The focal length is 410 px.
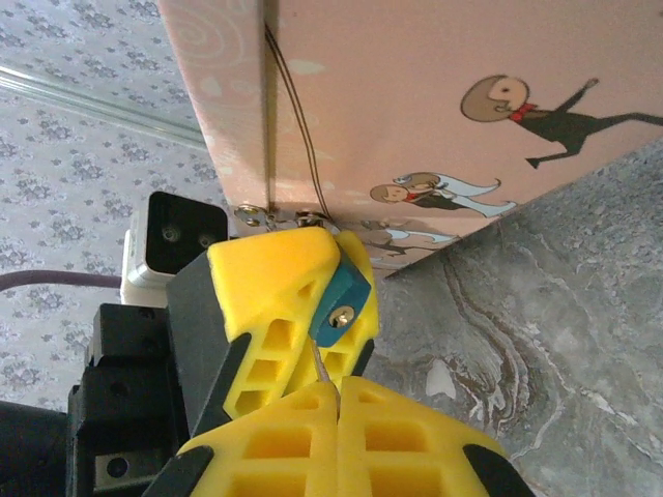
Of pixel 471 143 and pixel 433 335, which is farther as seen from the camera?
pixel 433 335

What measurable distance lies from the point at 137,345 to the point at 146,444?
3.4 centimetres

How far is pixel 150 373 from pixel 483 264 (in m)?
0.144

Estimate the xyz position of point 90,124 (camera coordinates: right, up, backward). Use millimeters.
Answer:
(-440, 226, -729)

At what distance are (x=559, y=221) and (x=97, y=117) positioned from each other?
813mm

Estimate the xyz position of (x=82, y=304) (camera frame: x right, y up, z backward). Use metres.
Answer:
(-0.409, -0.091, -0.655)

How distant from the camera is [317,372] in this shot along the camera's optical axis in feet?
0.406

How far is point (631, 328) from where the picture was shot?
0.120 meters

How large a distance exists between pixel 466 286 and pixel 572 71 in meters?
0.141

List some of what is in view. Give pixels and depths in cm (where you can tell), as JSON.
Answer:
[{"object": "key", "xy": [320, 366]}, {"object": "pink tin", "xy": [434, 104], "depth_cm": 6.9}, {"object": "small teal padlock", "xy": [343, 295], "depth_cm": 11.5}, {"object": "brass keyhole", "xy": [341, 318], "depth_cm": 12.0}]

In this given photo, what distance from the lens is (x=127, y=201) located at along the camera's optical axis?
2.375 feet

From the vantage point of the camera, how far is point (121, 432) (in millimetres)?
131

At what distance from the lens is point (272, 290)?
112mm

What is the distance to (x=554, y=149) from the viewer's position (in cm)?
7.7

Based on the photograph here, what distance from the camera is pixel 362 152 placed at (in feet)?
0.292

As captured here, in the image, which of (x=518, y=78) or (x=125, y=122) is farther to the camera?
(x=125, y=122)

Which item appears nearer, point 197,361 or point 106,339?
point 197,361

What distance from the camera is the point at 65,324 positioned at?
0.639 m
